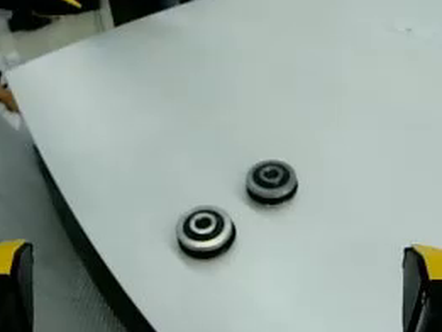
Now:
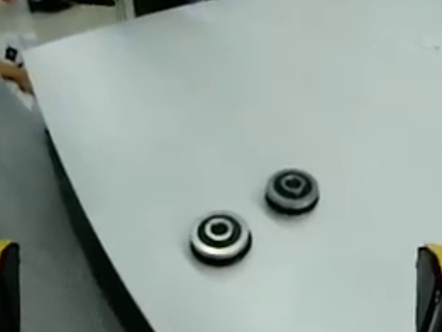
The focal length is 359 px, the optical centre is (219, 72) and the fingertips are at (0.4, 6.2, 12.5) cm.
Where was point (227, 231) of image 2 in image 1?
[211, 224]
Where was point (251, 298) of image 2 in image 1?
[239, 289]
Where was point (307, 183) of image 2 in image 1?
[285, 173]
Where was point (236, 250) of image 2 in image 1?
[221, 241]
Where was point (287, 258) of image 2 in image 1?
[271, 247]
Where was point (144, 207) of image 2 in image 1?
[131, 208]
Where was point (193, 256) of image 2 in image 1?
[181, 250]
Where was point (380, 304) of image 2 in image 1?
[366, 288]
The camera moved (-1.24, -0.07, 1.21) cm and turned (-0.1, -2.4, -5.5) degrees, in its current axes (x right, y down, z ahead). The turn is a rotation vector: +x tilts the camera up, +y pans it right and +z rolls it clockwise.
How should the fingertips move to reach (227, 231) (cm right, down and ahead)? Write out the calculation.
Match in image 1: (211, 224)
Lens distortion: too large to triangulate
Depth ≈ 23.3 cm
Right of the camera ≈ 0.6 cm
Down from the camera ≈ 11.0 cm
From the fingertips = (right, down, depth) − fingertips = (0.6, 11.0, 23.3) − (0.4, 6.2, 12.5) = (0.2, 4.8, 10.8) cm
Between the fingers? no
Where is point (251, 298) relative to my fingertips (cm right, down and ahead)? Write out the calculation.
Match in image 1: (239, 289)
Lens distortion: too large to triangulate
Depth ≈ 20.2 cm
Right of the camera ≈ 2.1 cm
Down from the camera ≈ 14.9 cm
From the fingertips = (right, down, depth) − fingertips = (2.1, 14.9, 20.2) − (0.4, 6.2, 12.5) = (1.7, 8.7, 7.7) cm
Between the fingers? no
